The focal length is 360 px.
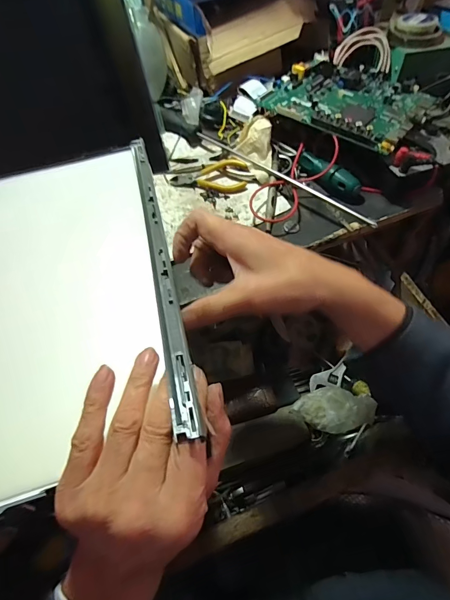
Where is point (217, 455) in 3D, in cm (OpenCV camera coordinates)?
(-0.5, 10.1, 23.6)

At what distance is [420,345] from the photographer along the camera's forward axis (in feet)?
0.959

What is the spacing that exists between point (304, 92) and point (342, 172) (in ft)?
0.463

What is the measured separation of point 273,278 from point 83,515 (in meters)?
0.191

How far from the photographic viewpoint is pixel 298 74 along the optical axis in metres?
0.512

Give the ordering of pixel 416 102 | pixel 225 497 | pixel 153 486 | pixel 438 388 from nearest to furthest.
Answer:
pixel 153 486 → pixel 438 388 → pixel 225 497 → pixel 416 102

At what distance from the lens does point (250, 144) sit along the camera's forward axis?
0.478 meters

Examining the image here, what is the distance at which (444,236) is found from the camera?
561 mm

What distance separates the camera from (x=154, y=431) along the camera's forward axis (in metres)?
0.216

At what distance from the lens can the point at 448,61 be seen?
537 millimetres

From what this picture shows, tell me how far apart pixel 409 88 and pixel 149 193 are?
0.402 metres

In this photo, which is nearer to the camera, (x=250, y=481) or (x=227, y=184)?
(x=250, y=481)

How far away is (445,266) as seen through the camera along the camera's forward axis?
74.4 cm

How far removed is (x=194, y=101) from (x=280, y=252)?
39.3 cm

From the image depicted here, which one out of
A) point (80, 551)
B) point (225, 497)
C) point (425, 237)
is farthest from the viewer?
point (425, 237)

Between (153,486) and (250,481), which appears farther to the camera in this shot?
(250,481)

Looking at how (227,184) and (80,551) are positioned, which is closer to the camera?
(80,551)

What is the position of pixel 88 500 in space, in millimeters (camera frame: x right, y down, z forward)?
(-75, 110, 201)

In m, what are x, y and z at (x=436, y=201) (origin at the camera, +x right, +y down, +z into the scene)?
(0.270, -0.126, 0.452)

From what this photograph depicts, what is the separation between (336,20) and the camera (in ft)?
1.773

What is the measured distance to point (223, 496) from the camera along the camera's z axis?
429mm

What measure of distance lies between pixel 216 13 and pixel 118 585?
74.1 centimetres

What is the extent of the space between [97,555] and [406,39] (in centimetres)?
70.5
